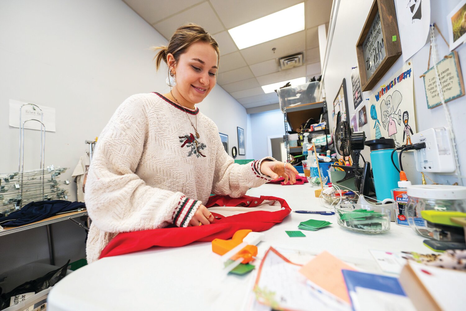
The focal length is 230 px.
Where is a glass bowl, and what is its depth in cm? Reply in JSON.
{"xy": [363, 217], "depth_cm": 63.3}
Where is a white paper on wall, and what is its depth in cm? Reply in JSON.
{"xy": [394, 108], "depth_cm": 88.1}
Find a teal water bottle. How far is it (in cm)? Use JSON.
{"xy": [384, 166], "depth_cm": 75.1}
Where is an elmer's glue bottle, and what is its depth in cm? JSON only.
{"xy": [400, 200], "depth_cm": 65.9}
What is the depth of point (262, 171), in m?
0.962
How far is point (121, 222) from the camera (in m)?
0.631
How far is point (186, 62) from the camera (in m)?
0.985
